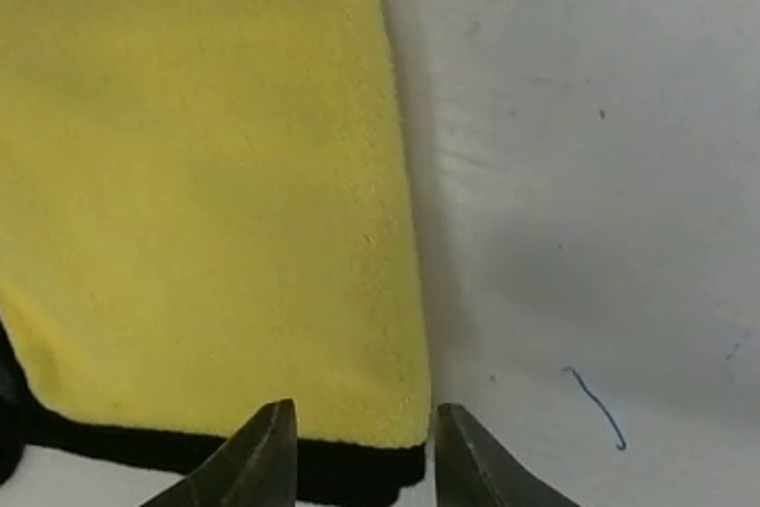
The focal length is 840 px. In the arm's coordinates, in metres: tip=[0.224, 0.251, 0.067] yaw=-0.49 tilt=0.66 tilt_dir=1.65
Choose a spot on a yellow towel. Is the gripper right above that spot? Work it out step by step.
Yellow towel: at (122, 77)
Spot straight below the gripper: (459, 326)
Gap right in the image ≈ -0.076 m
Gap up in the image ≈ 0.057 m
Image right, in the arm's axes = (cos(yaw), sin(yaw)) = (cos(-0.49), sin(-0.49)) = (0.882, -0.471)
Image up, in the arm's axes = (-sin(yaw), cos(yaw)) = (0.471, 0.882)
Move = gap right * image right + gap up * image up = -0.076 * (0.882, -0.471) + 0.057 * (0.471, 0.882) = (-0.040, 0.086) m
Goal = tip + move = (0.224, 0.251) + (-0.040, 0.086) = (0.184, 0.337) m
Length of the move = sqrt((-0.040)^2 + 0.086^2) = 0.095 m
Lined up (within 0.02 m)? 0.095 >= 0.02, so no
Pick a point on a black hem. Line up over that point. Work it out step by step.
Black hem: at (338, 474)
Spot straight below the gripper: (459, 326)
Gap right in the image ≈ -0.027 m
Gap up in the image ≈ -0.039 m
Image right, in the arm's axes = (cos(yaw), sin(yaw)) = (cos(-0.49), sin(-0.49)) = (0.882, -0.471)
Image up, in the arm's axes = (-sin(yaw), cos(yaw)) = (0.471, 0.882)
Move = gap right * image right + gap up * image up = -0.027 * (0.882, -0.471) + (-0.039) * (0.471, 0.882) = (-0.042, -0.022) m
Goal = tip + move = (0.224, 0.251) + (-0.042, -0.022) = (0.182, 0.229) m
Length of the move = sqrt((-0.042)^2 + (-0.022)^2) = 0.047 m
Lined up before moving (within 0.02 m)? 0.047 >= 0.02, so no
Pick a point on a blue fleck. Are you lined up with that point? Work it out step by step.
Blue fleck: at (620, 442)
Spot straight below the gripper: (459, 326)
Gap right in the image ≈ 0.039 m
Gap up in the image ≈ -0.024 m
Image right, in the arm's axes = (cos(yaw), sin(yaw)) = (cos(-0.49), sin(-0.49)) = (0.882, -0.471)
Image up, in the arm's axes = (-sin(yaw), cos(yaw)) = (0.471, 0.882)
Move = gap right * image right + gap up * image up = 0.039 * (0.882, -0.471) + (-0.024) * (0.471, 0.882) = (0.023, -0.040) m
Goal = tip + move = (0.224, 0.251) + (0.023, -0.040) = (0.247, 0.211) m
Length of the move = sqrt(0.023^2 + (-0.040)^2) = 0.046 m
Lined up (within 0.02 m)? 0.046 >= 0.02, so no
